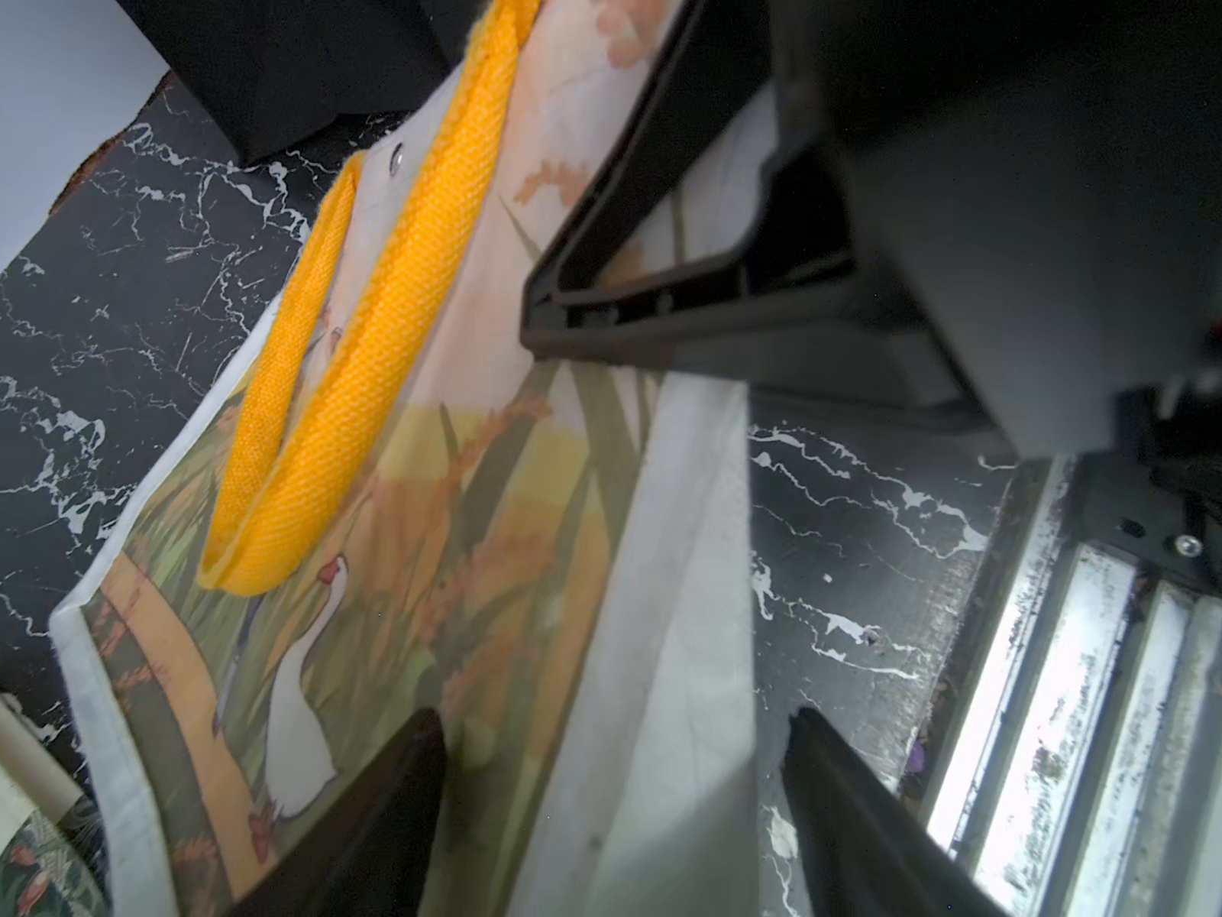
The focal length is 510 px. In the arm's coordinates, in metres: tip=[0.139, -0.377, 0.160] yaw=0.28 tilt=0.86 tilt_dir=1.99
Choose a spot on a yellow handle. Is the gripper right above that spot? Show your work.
Yellow handle: at (281, 494)
Where the gripper would land: (670, 694)
Gap right in the image ≈ -0.093 m
Gap up in the image ≈ 0.052 m
Image right, in the arm's axes = (cos(yaw), sin(yaw)) = (cos(0.28), sin(0.28)) = (0.961, 0.276)
Image up, in the arm's axes = (-sin(yaw), cos(yaw)) = (-0.276, 0.961)
Move = gap right × image right + gap up × image up = -0.093 × (0.961, 0.276) + 0.052 × (-0.276, 0.961) = (-0.104, 0.024) m
Goal = tip + move = (0.139, -0.377) + (-0.104, 0.024) = (0.035, -0.353) m
Length of the move = √((-0.104)² + 0.024²) = 0.107 m
Lined up (within 0.02 m)? 0.107 ≥ 0.02, so no
